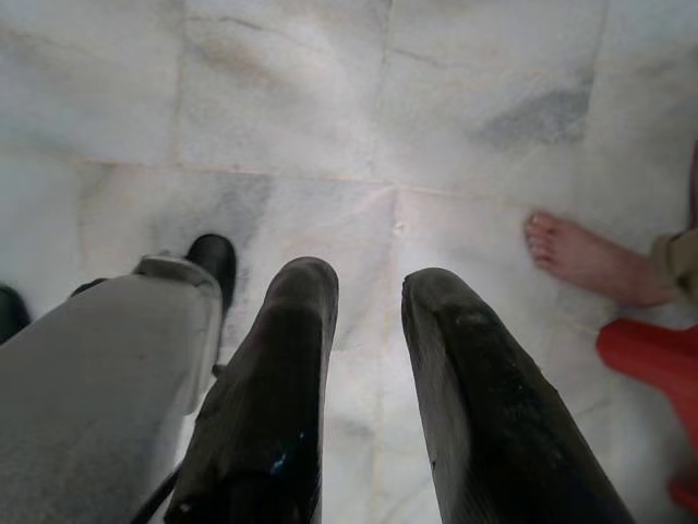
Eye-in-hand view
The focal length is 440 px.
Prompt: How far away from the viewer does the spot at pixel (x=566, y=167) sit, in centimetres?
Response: Roughly 68.3 centimetres

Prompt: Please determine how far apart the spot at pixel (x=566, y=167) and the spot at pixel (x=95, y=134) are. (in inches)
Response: Roughly 26.8 inches

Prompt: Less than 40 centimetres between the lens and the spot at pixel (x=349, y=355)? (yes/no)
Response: No

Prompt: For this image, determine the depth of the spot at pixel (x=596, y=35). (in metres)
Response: Roughly 0.668 metres

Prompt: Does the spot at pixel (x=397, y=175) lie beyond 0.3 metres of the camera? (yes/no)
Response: Yes

